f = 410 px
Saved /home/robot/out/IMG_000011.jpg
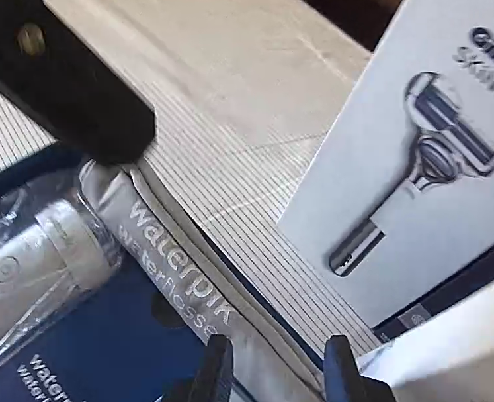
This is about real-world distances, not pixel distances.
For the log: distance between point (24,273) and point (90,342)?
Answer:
4.2cm
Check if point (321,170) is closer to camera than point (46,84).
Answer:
Nope
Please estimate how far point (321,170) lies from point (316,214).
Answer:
3.0cm
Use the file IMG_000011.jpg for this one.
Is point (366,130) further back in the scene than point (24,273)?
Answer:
Yep
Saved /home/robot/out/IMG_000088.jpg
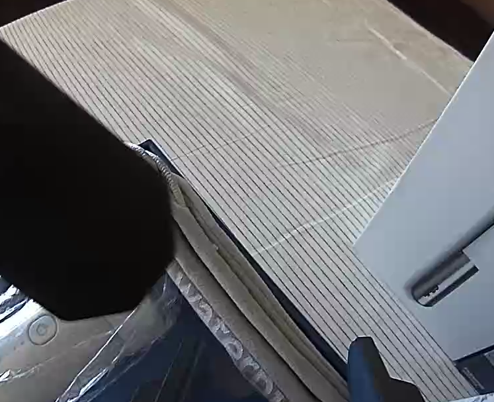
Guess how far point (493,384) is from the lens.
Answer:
19.6cm
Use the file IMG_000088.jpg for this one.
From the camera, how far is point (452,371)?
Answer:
21.0cm
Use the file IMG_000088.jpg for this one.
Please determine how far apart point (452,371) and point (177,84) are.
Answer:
27.7cm
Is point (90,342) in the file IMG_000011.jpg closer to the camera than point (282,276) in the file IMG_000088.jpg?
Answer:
Yep
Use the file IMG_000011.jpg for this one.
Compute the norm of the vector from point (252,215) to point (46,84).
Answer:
17.9cm
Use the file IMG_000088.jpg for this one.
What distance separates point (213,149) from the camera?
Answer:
27.1cm
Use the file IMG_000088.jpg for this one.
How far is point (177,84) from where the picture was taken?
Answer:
30.4cm
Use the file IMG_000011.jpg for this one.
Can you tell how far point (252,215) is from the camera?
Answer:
26.1cm
